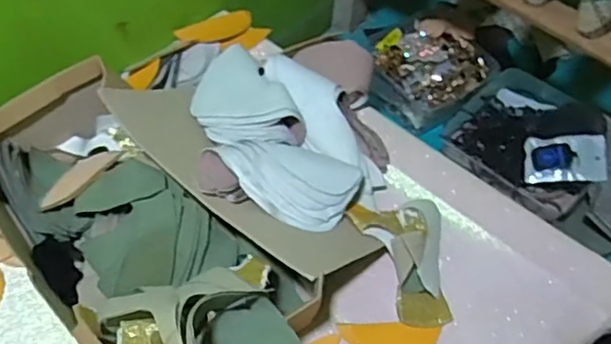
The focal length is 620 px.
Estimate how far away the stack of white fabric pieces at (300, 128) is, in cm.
67.9
